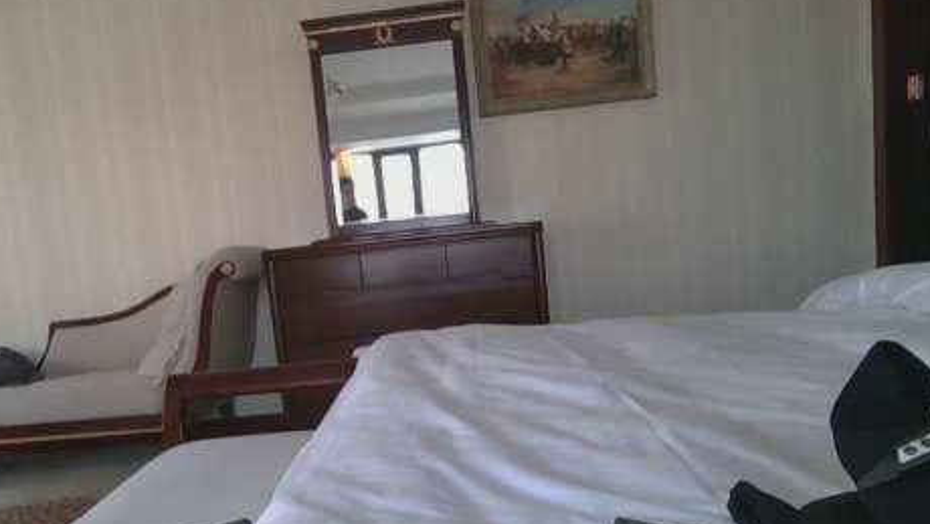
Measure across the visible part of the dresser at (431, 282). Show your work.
Real size ≈ 113.4 cm
Edge pixels: (274, 307), (542, 266)
Size in pixels = sqrt((542 - 274)^2 + (307 - 266)^2) = 271 px
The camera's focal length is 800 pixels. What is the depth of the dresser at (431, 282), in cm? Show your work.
Distance from the camera = focal length * real size / size in pixels = 800 * 113.4 / 271 = 334.8 cm
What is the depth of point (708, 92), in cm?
361.7
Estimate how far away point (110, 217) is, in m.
3.853
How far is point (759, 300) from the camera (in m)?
3.716
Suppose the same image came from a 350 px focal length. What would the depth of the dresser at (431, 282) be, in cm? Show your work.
Distance from the camera = focal length * real size / size in pixels = 350 * 113.4 / 271 = 146.5 cm
